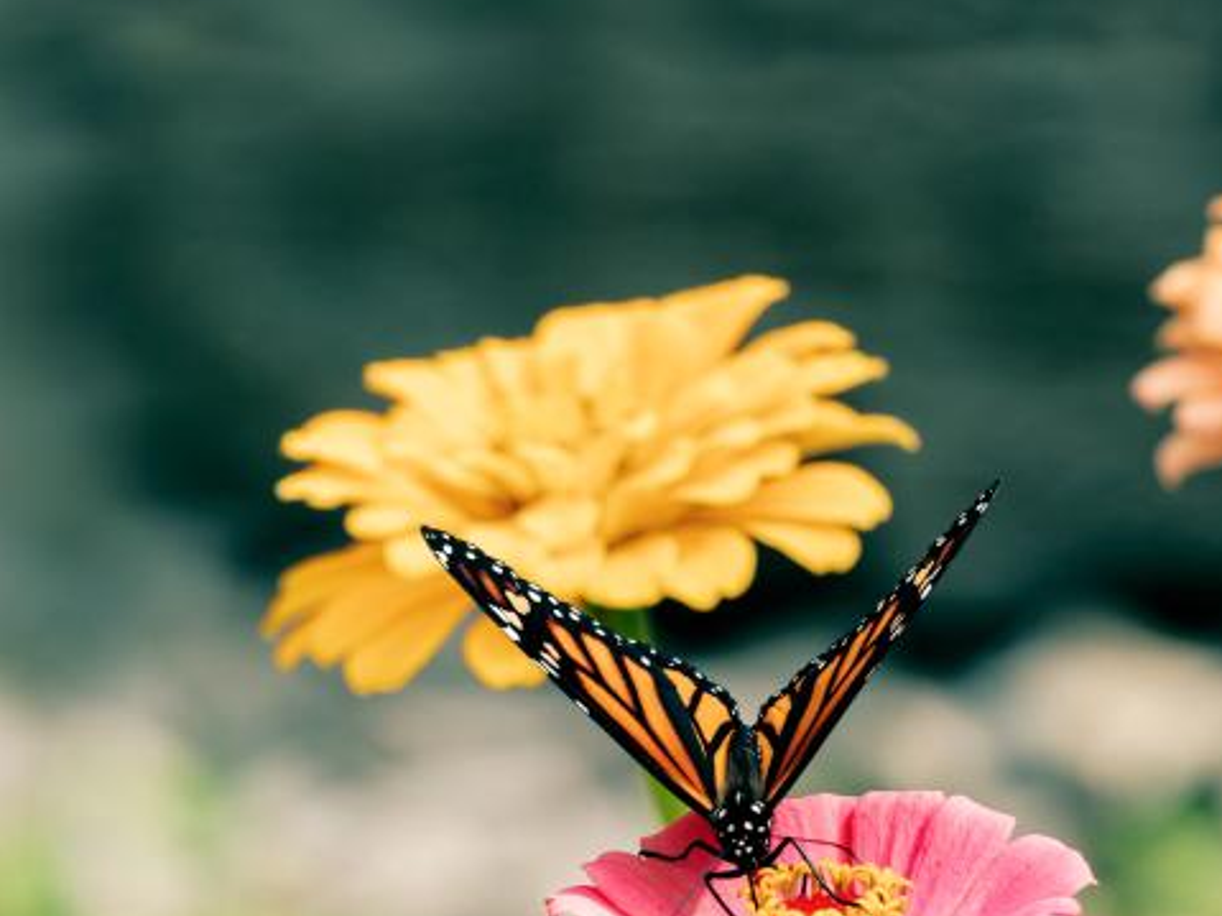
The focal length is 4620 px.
Seen from the camera, the yellow zinnia flower near <582, 473> lies at a depth of 661 millimeters.
From the camera's viewpoint, the closer of point <631, 414> and point <690, 728> is point <690, 728>.
The estimated distance from the yellow zinnia flower near <582, 473> to point <690, 728> is 97 millimeters.
